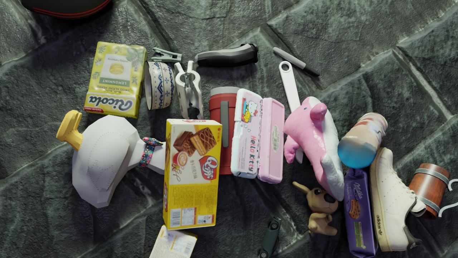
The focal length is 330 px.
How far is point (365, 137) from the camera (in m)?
0.68
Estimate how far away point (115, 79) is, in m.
0.77
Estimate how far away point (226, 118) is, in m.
0.71
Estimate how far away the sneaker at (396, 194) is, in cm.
73.3
